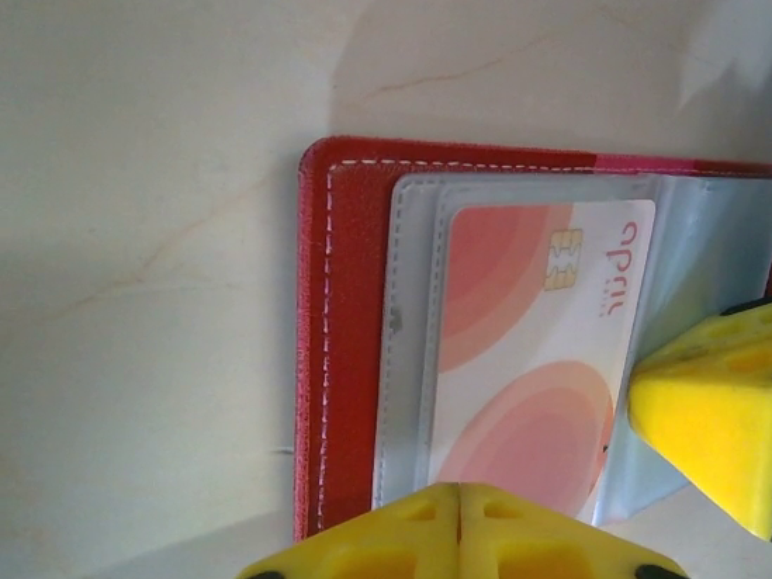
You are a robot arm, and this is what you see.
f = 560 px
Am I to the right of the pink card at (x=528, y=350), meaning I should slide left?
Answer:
No.
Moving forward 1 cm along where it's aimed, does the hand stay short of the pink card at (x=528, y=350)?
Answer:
Yes.
